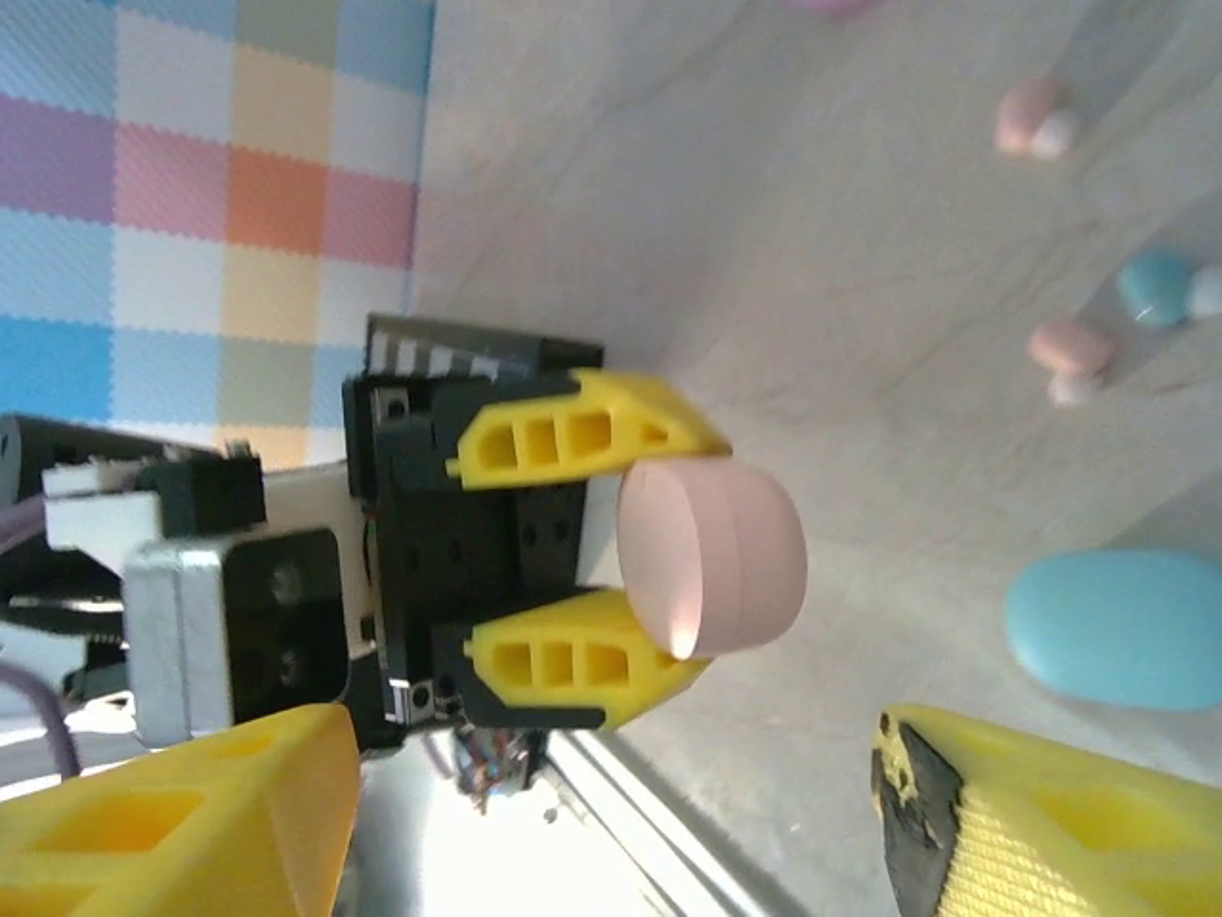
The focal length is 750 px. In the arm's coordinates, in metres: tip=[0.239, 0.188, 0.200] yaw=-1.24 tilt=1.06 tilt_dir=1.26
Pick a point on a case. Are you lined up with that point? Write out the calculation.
Case: pixel (741, 554)
Where the gripper would land if lowered vertically: (1159, 629)
Gap right in the image ≈ -0.023 m
Gap up in the image ≈ 0.022 m
Image right, in the arm's axes = (cos(yaw), sin(yaw)) = (cos(-1.24), sin(-1.24)) = (0.325, -0.946)
Image up, in the arm's axes = (-sin(yaw), cos(yaw)) = (0.946, 0.325)
Move = gap right × image right + gap up × image up = -0.023 × (0.325, -0.946) + 0.022 × (0.946, 0.325) = (0.013, 0.029) m
New position = tip + move = (0.239, 0.188) + (0.013, 0.029) = (0.252, 0.217) m
Length of the move = √(0.013² + 0.029²) = 0.032 m
Lined up (within 0.02 m)? 0.032 ≥ 0.02, so no
